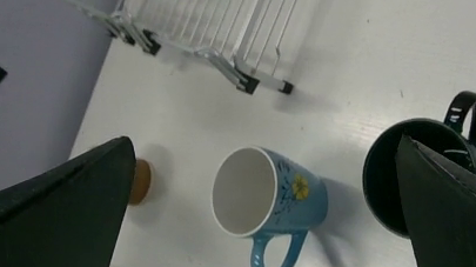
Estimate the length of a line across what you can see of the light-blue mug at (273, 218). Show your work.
Real span ≈ 10.3 cm
Endpoints: (216, 181), (304, 239)
Span in the image = sqrt((304 - 216)^2 + (239 - 181)^2) = 105 px
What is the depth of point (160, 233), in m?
0.627
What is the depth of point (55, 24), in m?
0.828
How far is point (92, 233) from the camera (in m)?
0.117
